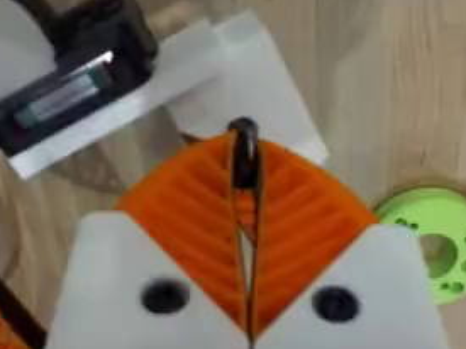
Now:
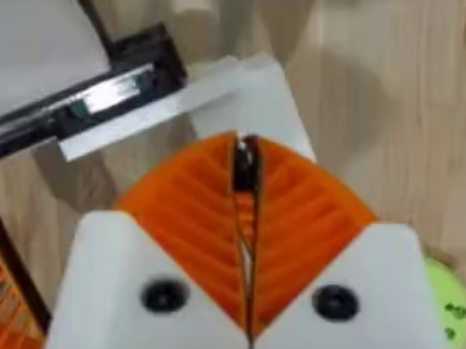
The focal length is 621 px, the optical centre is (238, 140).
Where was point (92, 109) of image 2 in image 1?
[41, 117]
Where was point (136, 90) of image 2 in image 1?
[92, 89]
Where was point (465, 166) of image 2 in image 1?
out of view
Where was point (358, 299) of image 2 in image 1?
on the gripper
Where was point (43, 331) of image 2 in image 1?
[32, 344]
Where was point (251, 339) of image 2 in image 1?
on the gripper
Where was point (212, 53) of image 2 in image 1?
out of view
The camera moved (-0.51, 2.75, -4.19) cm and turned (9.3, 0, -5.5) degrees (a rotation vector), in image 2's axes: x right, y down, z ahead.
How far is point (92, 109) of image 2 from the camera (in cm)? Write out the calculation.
Match in image 1: (41, 117)
Lens distortion: small
Corrected for the turn = (41, 117) rotated by (-9.3, 0, 5.5) degrees = (38, 199)
Disparity in y = 199 - 109 = 90 px
Pixels from centre = 199 - 140 = 59 px
Depth = (focal length × move down - pixels from centre × move ahead) / disparity = (621 × 2.75 - 59 × (-4.19)) / 90 = (1707.75 - (-247.21)) / 90 = 1954.96 / 90 = 21.7 cm
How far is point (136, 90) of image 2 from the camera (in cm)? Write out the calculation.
Match in image 1: (92, 89)
Lens distortion: small
Corrected for the turn = (92, 89) rotated by (-9.3, 0, 5.5) degrees = (93, 176)
Disparity in y = 176 - 90 = 86 px
Pixels from centre = 176 - 140 = 36 px
Depth = (focal length × move down - pixels from centre × move ahead) / disparity = (621 × 2.75 - 36 × (-4.19)) / 86 = (1707.75 - (-150.84)) / 86 = 1858.59 / 86 = 21.6 cm
